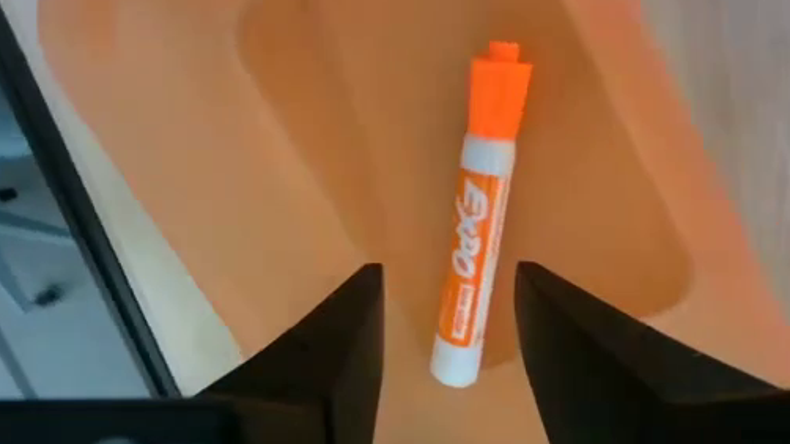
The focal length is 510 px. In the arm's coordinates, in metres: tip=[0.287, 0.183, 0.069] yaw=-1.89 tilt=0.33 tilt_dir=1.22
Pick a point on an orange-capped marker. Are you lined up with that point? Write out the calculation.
Orange-capped marker: at (472, 219)
Spot straight below the gripper: (508, 198)
Offset right in the picture ≈ -0.010 m
Offset up in the picture ≈ -0.008 m
Picture right, in the arm's axes = (cos(yaw), sin(yaw)) = (cos(-1.89), sin(-1.89)) = (-0.314, -0.949)
Picture up, in the arm's axes = (-sin(yaw), cos(yaw)) = (0.949, -0.314)
Move = offset right × picture right + offset up × picture up = -0.010 × (-0.314, -0.949) + (-0.008) × (0.949, -0.314) = (-0.004, 0.012) m
Goal = tip + move = (0.287, 0.183) + (-0.004, 0.012) = (0.283, 0.195) m
Distance to move = √((-0.004)² + 0.012²) = 0.013 m
Lined up (within 0.02 m)? 0.013 < 0.02, so yes
